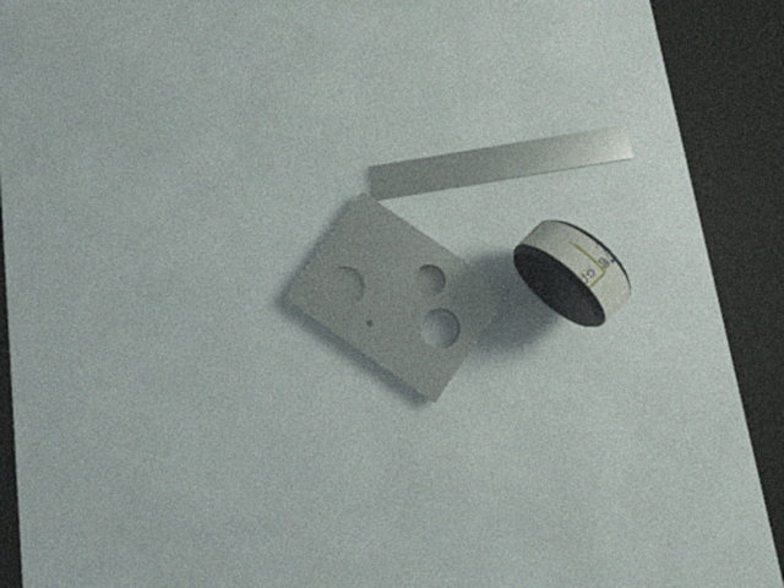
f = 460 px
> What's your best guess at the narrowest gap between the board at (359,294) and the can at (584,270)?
about 0.6 in
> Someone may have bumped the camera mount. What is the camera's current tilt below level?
about 84°
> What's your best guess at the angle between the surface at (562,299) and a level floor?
about 90°
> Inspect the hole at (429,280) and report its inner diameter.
about 1.0 in
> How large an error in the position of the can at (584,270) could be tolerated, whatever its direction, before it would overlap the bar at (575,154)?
about 2.3 in
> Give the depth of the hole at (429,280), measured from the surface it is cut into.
about 0.4 in
